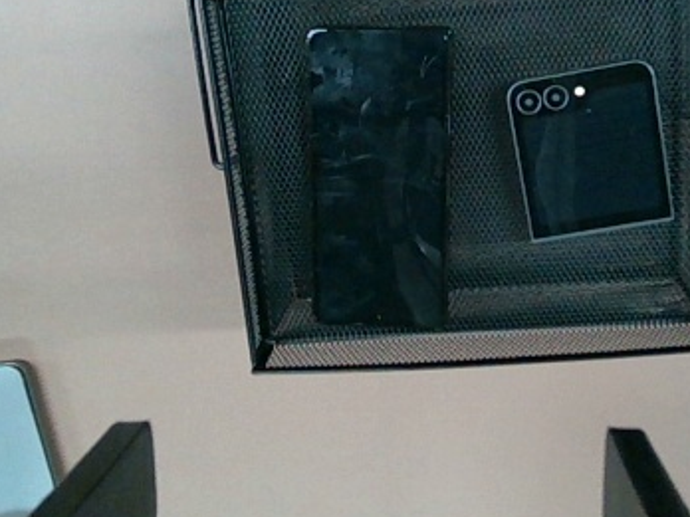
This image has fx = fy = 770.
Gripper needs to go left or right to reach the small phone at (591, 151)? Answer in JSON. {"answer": "right"}
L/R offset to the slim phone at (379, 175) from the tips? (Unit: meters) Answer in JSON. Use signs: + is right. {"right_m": -0.016}
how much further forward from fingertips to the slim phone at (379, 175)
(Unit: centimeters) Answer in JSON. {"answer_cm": 22.7}
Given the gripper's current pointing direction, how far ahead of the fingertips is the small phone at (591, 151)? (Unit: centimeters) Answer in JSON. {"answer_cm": 21.8}
